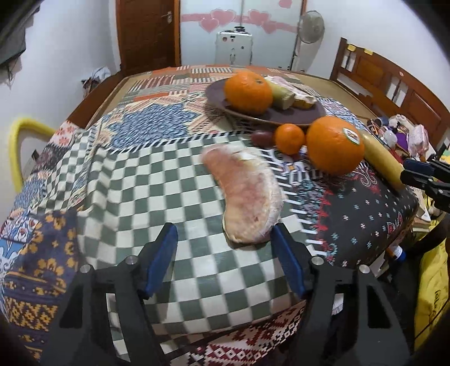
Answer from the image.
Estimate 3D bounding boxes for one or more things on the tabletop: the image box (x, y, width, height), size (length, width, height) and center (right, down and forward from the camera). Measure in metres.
1. pink pomelo segment: [202, 144, 80, 100], [0.095, 0.042, 0.028], [0.012, 0.001, 0.137] m

